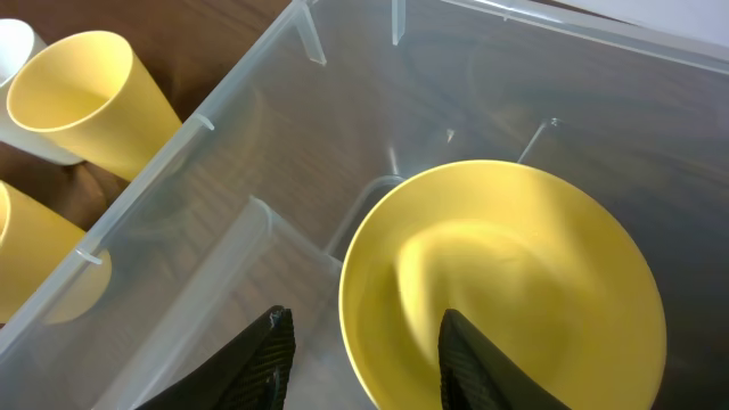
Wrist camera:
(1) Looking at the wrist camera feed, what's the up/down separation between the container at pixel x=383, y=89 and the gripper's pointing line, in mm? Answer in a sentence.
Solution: Go 49 mm up.
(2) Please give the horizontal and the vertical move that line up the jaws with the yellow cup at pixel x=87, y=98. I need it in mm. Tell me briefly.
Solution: Just 181 mm left and 34 mm up.
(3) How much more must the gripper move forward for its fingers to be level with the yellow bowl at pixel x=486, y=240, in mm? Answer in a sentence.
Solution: That'd be 67 mm.
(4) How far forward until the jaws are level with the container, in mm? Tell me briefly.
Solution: Roughly 102 mm.
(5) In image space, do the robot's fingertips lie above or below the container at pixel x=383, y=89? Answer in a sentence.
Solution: The robot's fingertips appear below the container at pixel x=383, y=89 in the picture.
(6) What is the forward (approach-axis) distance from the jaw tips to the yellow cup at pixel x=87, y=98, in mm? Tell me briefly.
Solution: About 174 mm.
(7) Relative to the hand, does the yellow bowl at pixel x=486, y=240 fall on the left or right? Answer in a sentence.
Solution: The answer is right.
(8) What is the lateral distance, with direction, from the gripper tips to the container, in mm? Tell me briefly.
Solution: Roughly 9 mm right.
